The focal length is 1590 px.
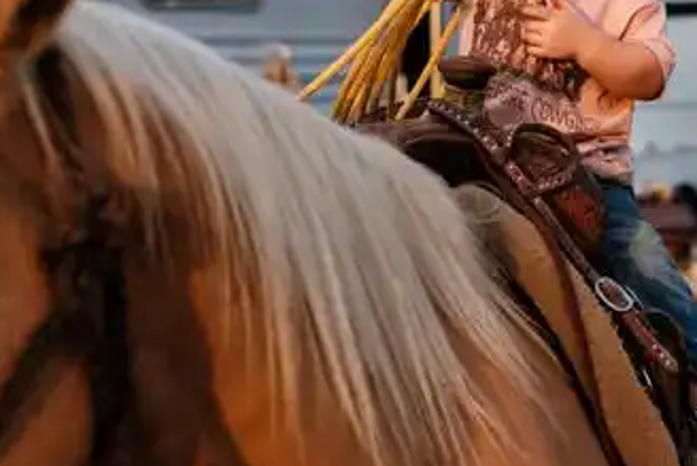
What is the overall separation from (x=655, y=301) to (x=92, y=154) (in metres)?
1.15

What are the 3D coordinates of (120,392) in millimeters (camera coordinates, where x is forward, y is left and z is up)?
(1617, 227, -159)

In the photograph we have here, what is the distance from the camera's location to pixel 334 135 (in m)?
1.91

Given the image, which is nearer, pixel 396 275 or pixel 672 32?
pixel 396 275

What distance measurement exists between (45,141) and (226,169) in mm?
241

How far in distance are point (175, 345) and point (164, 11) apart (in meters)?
6.71

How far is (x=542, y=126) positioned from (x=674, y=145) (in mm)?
8345

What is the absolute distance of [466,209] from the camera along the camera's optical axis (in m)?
2.16

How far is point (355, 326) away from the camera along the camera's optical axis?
1.82 metres

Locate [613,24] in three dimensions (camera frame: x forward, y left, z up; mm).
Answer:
(2540, -426, 336)

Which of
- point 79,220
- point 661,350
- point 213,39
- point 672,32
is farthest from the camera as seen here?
point 672,32

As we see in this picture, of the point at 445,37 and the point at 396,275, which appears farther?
the point at 445,37

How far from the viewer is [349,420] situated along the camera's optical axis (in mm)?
1810

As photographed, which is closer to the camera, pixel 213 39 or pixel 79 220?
pixel 79 220

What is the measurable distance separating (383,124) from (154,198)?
700mm

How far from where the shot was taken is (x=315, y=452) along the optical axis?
70.3 inches

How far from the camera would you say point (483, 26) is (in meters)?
2.57

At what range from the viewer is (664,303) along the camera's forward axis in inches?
97.0

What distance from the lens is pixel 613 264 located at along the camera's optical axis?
246 centimetres

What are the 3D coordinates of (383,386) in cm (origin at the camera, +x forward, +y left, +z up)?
(184, -4, -18)

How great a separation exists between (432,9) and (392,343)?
1.33m

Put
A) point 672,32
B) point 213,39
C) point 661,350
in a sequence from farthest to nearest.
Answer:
point 672,32 → point 213,39 → point 661,350

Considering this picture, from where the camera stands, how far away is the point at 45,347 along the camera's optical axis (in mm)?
1510
